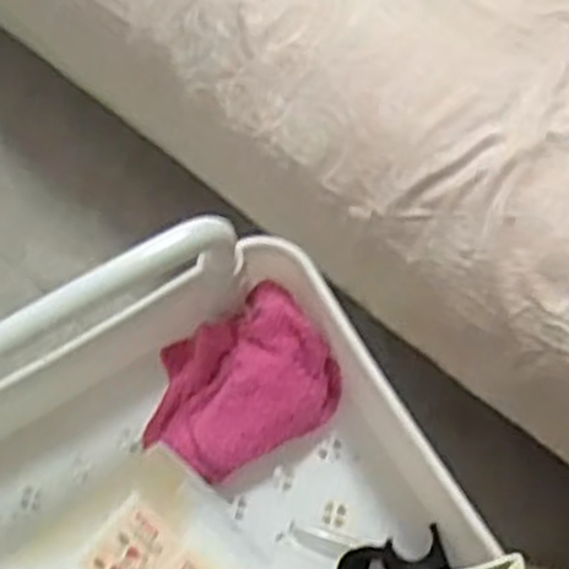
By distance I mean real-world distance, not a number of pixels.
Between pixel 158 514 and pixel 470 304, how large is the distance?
16.81 inches

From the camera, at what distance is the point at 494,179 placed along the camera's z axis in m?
0.847

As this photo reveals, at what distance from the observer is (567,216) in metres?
0.841

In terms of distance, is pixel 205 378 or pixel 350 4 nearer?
pixel 205 378

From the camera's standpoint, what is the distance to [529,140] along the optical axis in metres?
0.850

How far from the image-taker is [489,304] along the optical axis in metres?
0.858

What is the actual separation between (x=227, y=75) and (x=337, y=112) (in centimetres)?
12.4

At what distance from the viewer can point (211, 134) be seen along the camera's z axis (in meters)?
0.967

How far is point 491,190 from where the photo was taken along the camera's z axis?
33.31 inches

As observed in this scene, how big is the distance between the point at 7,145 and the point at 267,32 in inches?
21.98

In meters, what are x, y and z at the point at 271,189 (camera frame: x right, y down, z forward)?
(-0.015, -0.100, 0.953)

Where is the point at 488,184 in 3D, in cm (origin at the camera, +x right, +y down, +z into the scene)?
(18.5, -9.1, 84.6)

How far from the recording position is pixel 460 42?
34.88 inches

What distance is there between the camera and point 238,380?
0.532m

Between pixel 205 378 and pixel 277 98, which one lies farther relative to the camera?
pixel 277 98

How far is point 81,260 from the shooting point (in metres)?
1.227

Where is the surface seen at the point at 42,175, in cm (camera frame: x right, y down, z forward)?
(-34.7, -15.6, 127.3)

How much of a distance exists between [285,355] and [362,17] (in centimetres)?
46.4

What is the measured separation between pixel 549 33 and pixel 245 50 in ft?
0.951

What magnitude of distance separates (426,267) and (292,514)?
0.395 meters
